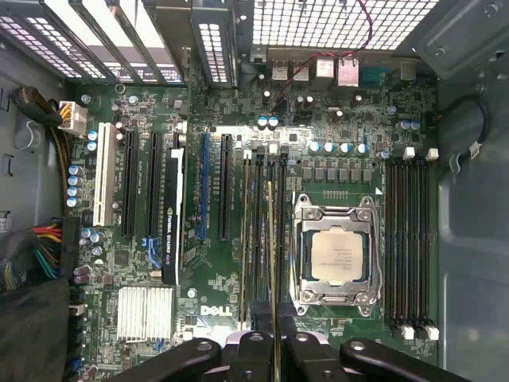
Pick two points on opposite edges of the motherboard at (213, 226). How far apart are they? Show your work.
Actual size ≈ 30.4 cm
Opposite edges: (82, 233), (436, 216)
Size in the image = sqrt((436 - 82)^2 + (233 - 216)^2) = 354 px
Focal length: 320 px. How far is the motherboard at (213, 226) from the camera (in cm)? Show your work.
Depth = focal length * actual size / size in the image = 320 * 30.4 / 354 = 27.5 cm
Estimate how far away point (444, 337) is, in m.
0.264
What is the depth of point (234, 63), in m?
0.236
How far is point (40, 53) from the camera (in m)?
0.223
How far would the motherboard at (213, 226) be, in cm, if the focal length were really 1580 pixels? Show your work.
Depth = focal length * actual size / size in the image = 1580 * 30.4 / 354 = 135.7 cm
